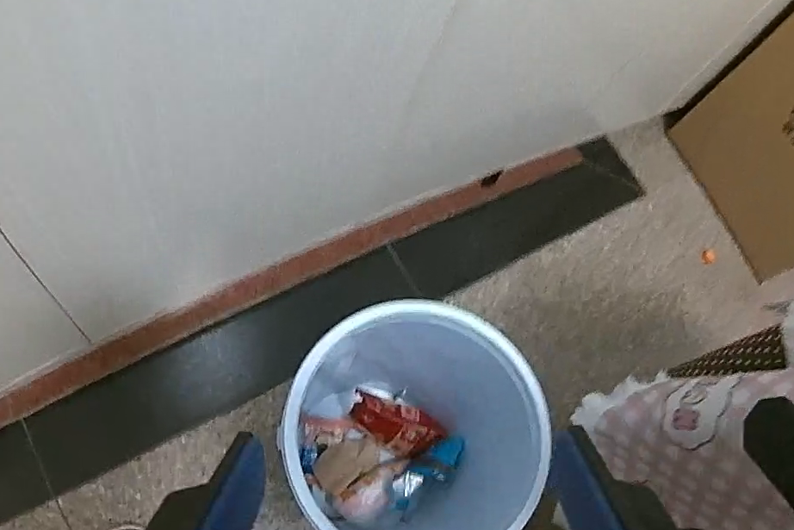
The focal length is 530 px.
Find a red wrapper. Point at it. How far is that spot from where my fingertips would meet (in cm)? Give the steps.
Where the fingertips would meet: pixel (405, 441), depth ≈ 13.1 cm
Red wrapper: pixel (405, 429), depth ≈ 64.8 cm
Forward = object depth - fingertip depth = 64.8 - 13.1 = 51.7 cm
Right of the fingertips ≈ -0.1 cm
Down from the fingertips ≈ 12.3 cm
Total distance = sqrt(forward^2 + right^2 + down^2) = sqrt(51.7^2 + (-0.1)^2 + 12.3^2) = 53.1 cm
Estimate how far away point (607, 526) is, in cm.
8.1
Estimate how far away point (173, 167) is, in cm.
37.4
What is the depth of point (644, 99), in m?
0.879
